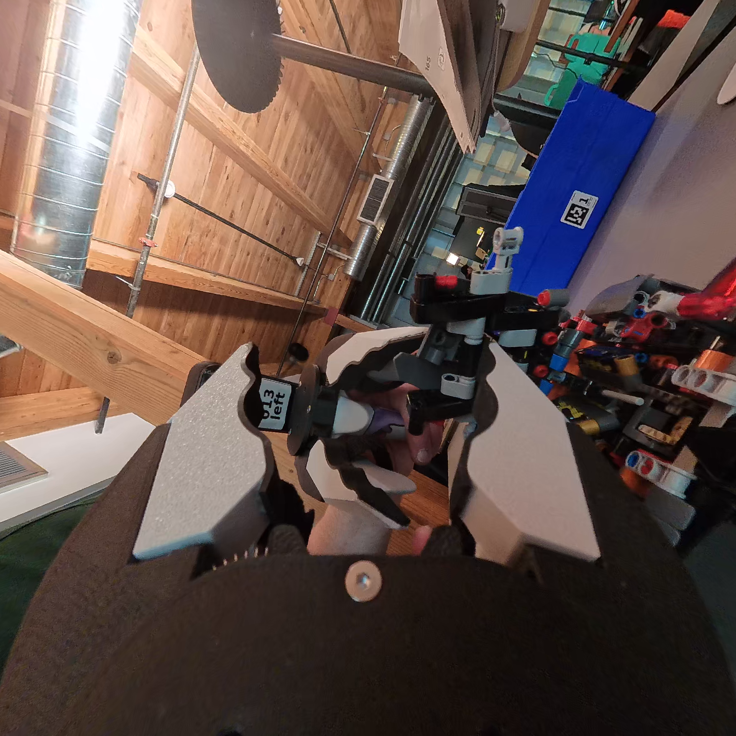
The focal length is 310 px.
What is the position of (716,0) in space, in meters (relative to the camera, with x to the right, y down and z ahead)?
(0.403, -0.424, 0.357)

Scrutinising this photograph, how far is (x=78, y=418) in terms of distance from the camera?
234.0cm

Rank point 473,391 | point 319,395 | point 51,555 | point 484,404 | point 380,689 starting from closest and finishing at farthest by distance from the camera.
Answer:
point 380,689
point 484,404
point 473,391
point 319,395
point 51,555

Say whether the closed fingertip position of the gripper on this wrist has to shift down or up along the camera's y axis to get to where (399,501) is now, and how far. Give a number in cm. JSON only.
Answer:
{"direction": "down", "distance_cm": 10.0}

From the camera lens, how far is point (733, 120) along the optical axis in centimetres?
21.2

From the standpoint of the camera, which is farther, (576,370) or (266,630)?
(576,370)

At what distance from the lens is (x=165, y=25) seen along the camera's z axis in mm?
2079

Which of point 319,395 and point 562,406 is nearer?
point 562,406

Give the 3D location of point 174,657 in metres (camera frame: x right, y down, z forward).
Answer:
(-0.026, 0.039, 0.041)

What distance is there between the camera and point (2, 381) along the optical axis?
214.0 cm

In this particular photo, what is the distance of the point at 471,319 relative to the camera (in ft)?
0.399

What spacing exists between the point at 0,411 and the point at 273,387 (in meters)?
2.983

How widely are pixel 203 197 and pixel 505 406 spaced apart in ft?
11.788

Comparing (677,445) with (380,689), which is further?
(677,445)

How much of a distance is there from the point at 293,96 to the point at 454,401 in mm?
4390

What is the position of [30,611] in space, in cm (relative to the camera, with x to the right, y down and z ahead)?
(-5.3, 3.9, 4.9)

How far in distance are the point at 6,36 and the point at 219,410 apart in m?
2.808

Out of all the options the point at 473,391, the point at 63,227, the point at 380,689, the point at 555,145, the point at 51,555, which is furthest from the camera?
the point at 63,227

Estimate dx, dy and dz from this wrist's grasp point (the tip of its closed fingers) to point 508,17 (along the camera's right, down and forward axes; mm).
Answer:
(106, -249, 81)

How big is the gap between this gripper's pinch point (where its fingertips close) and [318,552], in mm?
265

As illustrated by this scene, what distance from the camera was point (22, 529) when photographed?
0.966ft

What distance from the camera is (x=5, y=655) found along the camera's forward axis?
0.667 ft

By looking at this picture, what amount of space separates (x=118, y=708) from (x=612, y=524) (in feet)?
0.274

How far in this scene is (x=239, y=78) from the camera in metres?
1.075

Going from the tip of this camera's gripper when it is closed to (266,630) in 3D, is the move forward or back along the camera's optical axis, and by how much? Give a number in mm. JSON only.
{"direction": "back", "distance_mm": 108}

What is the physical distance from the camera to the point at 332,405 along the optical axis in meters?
0.231

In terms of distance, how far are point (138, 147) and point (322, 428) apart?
3088mm
